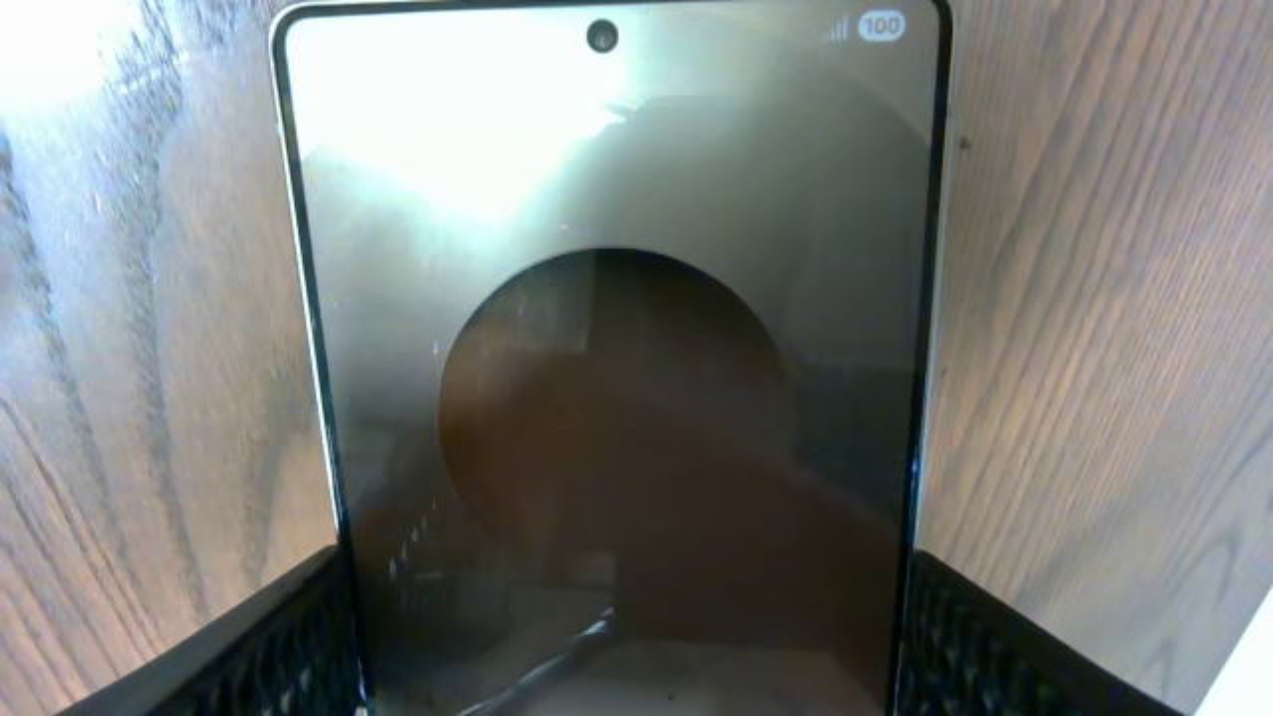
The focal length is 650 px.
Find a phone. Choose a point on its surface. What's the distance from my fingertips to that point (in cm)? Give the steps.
Where the fingertips would meet: at (634, 587), depth ≈ 9.5 cm
Phone: at (617, 185), depth ≈ 7.7 cm
Ahead = object depth - fingertip depth = 7.7 - 9.5 = -1.8 cm
Right of the fingertips ≈ -0.2 cm
Down from the fingertips ≈ -5.4 cm
Straight-line distance = √(ahead² + right² + down²) = √((-1.8)² + (-0.2)² + (-5.4)²) = 5.7 cm
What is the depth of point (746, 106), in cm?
7.5
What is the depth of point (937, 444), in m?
0.26
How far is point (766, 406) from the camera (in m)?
0.08
